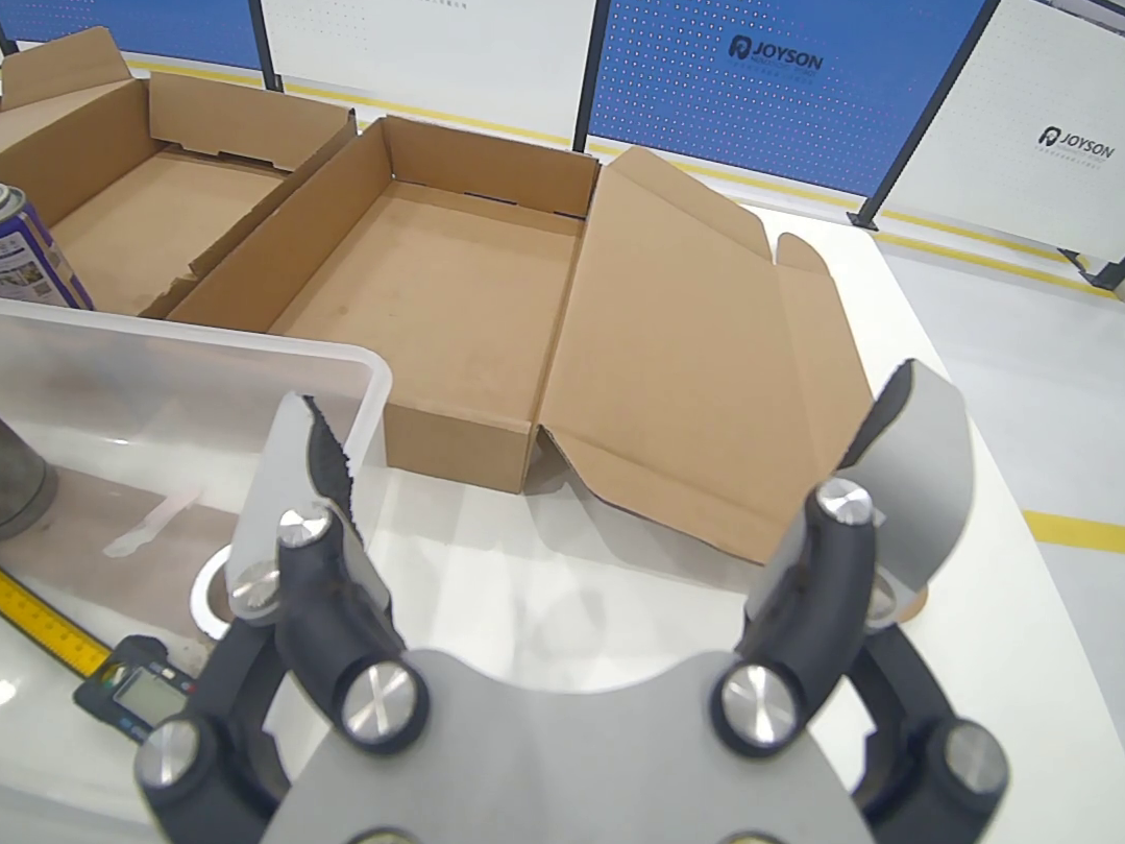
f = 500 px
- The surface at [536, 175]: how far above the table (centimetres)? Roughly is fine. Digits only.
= 4
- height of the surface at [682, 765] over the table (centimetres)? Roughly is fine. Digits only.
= 21
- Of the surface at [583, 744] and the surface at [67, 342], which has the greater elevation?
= surface at [583, 744]
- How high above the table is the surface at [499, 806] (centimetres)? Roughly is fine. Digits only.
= 21
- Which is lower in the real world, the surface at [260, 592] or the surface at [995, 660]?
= surface at [995, 660]
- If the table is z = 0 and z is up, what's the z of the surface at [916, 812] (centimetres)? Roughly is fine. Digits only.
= 21
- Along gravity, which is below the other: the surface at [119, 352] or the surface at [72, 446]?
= surface at [72, 446]
